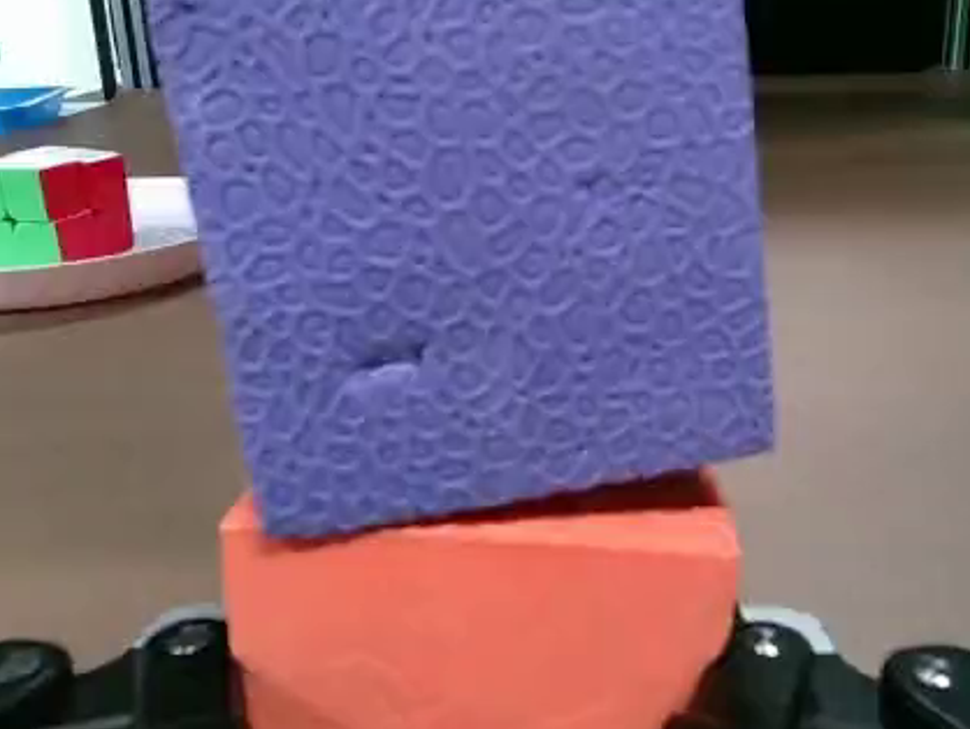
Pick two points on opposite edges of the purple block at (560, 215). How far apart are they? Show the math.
Real size ≈ 5.6 cm
Edges: (206, 264), (756, 189)
Size in the image = √((756 - 206)² + (264 - 189)²) = 555 px
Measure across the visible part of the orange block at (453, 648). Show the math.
Real size ≈ 5.5 cm
Edges: (237, 660), (726, 634)
Size in the image = √((726 - 237)² + (660 - 634)²) = 490 px
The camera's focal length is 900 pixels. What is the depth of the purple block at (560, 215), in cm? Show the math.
Distance = focal length × real size / size in the image = 900 × 5.6 / 555 = 9.1 cm
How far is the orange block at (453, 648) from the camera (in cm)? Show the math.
Distance = focal length × real size / size in the image = 900 × 5.5 / 490 = 10.1 cm
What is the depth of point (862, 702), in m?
0.101
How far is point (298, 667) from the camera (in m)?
0.102
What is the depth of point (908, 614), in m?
0.186
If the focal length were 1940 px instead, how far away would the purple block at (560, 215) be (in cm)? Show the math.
Distance = focal length × real size / size in the image = 1940 × 5.6 / 555 = 19.6 cm
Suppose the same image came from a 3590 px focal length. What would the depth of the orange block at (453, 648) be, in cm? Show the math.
Distance = focal length × real size / size in the image = 3590 × 5.5 / 490 = 40.3 cm
